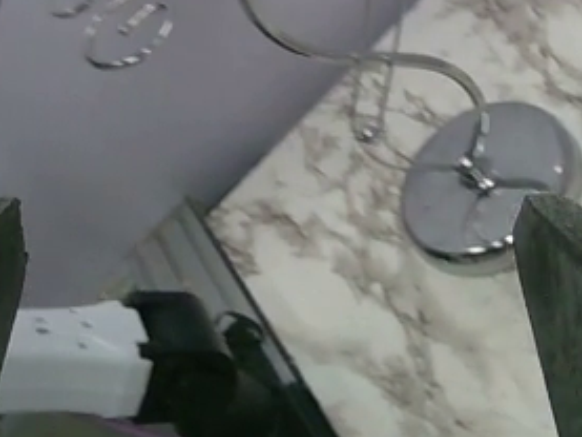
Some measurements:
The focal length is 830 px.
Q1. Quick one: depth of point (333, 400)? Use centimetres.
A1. 63.5 centimetres

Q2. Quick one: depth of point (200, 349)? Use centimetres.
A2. 57.0 centimetres

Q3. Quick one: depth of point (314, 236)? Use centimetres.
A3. 73.4 centimetres

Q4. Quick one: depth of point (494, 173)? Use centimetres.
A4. 62.2 centimetres

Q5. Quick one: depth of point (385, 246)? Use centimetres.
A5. 67.7 centimetres

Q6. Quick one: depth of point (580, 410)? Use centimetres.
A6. 12.1 centimetres

